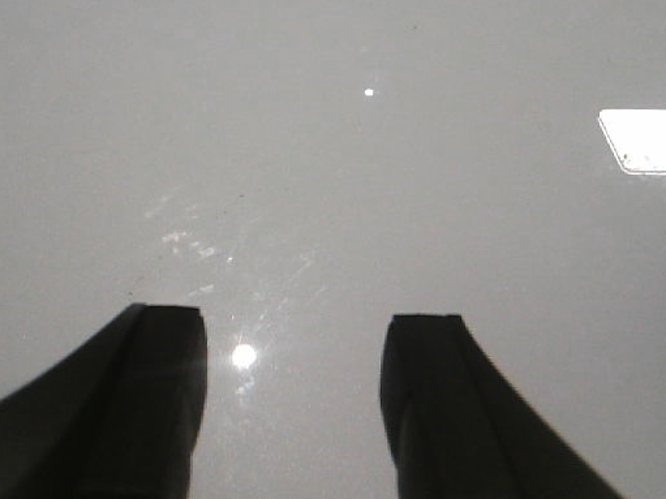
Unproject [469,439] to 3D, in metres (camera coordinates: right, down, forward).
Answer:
(0.017, 0.024, 0.085)

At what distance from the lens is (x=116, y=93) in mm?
495

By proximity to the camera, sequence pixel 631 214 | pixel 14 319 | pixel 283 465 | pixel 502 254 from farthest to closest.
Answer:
1. pixel 631 214
2. pixel 502 254
3. pixel 14 319
4. pixel 283 465

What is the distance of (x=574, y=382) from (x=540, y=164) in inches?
6.79

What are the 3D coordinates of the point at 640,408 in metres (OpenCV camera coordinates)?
(0.156, 0.080, 0.342)

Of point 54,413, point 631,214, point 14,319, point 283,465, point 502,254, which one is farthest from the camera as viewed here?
point 631,214

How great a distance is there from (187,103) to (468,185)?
22.4cm

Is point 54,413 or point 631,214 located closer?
point 54,413

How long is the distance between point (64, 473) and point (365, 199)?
14.36 inches

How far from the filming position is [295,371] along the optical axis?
0.344 metres

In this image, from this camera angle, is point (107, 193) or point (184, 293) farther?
point (107, 193)

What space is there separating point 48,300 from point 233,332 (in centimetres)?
11.0

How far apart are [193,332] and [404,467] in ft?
0.130

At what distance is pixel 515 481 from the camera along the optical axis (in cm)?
7.7

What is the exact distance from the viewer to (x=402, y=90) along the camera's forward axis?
51.3cm

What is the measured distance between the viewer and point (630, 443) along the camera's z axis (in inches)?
12.99

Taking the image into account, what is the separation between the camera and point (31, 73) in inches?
19.99

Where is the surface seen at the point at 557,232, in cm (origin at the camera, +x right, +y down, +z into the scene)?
(14.3, -1.1, 41.9)

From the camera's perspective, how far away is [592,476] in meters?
0.079

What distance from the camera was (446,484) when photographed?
77 millimetres

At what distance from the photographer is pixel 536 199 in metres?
0.438

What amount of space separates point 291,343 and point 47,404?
27.6 centimetres

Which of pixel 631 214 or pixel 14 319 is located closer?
pixel 14 319
